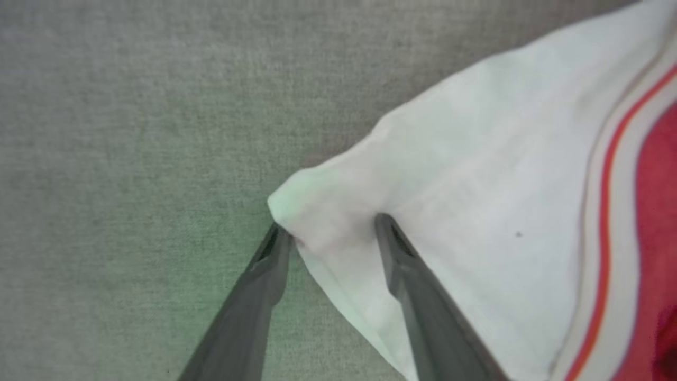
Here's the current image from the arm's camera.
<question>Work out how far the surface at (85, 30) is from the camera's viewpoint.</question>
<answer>0.077 meters.</answer>
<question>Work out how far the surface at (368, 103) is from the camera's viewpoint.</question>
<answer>0.082 meters.</answer>
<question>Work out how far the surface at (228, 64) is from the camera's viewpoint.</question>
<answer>0.079 meters.</answer>
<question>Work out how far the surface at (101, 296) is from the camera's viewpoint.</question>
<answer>0.096 meters.</answer>
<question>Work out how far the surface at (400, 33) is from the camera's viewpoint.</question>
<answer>0.078 meters.</answer>
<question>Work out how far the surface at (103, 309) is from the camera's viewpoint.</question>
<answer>0.098 meters.</answer>
